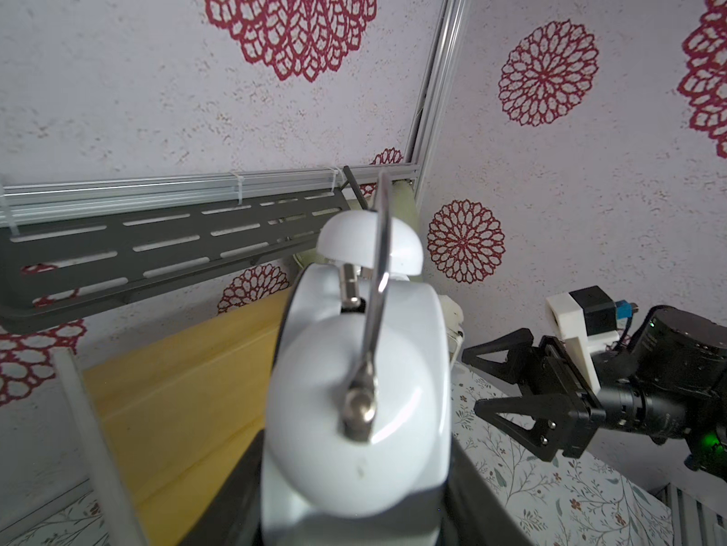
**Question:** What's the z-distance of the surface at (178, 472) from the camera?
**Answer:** 7.5in.

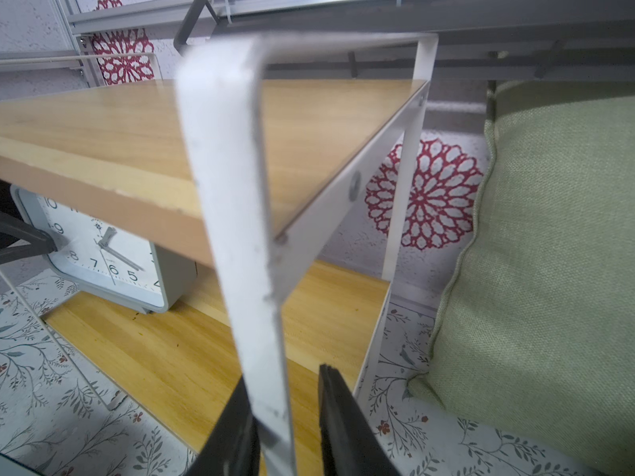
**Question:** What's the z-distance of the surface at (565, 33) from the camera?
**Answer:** 7.8in.

